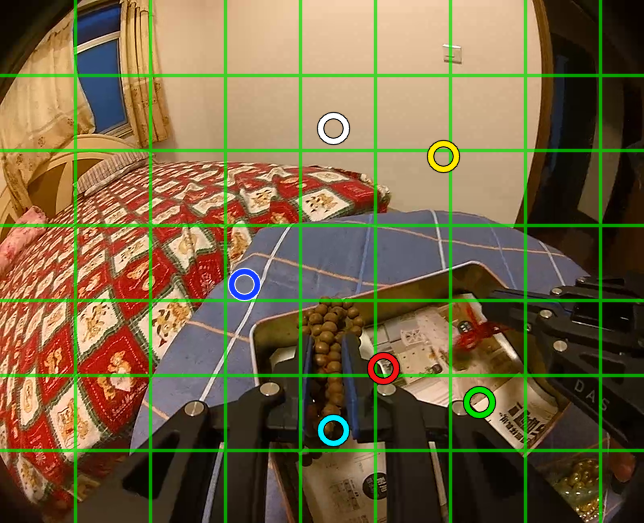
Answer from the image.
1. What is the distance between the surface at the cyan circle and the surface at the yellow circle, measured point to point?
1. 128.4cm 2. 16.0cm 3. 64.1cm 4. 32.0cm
1. 128.4cm
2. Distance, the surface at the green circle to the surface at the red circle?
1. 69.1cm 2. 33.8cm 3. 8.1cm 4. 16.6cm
3. 8.1cm
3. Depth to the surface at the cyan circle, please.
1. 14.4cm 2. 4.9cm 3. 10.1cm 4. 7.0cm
3. 10.1cm
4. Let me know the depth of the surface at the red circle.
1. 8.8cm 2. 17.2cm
2. 17.2cm
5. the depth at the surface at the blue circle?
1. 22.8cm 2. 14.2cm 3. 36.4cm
1. 22.8cm
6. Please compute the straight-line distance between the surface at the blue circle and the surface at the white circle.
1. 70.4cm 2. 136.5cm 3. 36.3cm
2. 136.5cm
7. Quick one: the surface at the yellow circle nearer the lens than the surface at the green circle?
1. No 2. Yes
1. No
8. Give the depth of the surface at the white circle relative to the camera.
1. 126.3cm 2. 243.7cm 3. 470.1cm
1. 126.3cm
